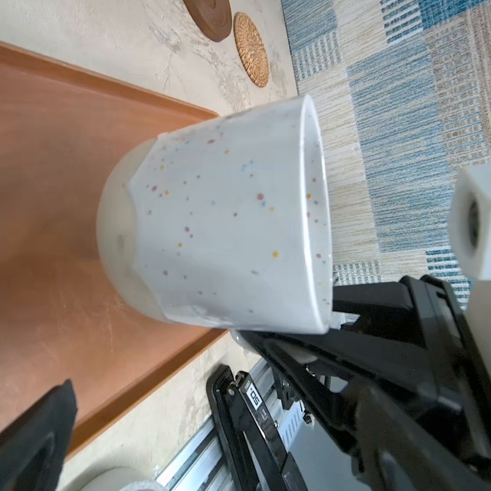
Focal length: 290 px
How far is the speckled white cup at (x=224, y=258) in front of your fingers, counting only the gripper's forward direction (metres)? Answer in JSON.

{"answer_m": 0.023}

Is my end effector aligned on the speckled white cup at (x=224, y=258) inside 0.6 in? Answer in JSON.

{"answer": false}

